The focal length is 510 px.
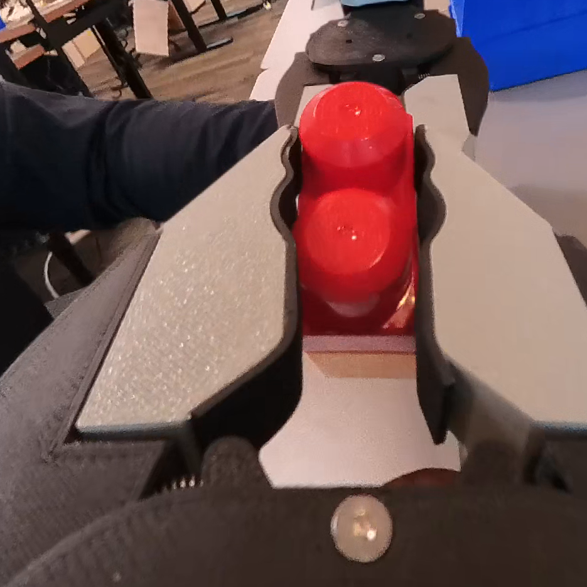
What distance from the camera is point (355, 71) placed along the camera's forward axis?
22.0cm

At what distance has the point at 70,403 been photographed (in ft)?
0.243

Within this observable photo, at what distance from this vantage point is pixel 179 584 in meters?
0.055

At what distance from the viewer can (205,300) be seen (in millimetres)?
85

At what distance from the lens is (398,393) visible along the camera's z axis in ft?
0.825

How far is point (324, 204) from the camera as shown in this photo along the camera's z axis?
112 mm

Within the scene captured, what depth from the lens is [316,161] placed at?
0.117 m

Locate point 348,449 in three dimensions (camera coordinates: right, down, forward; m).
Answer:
(0.027, 0.065, 0.245)

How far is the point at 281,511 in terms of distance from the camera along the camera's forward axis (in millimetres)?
58

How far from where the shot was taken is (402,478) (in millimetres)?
224
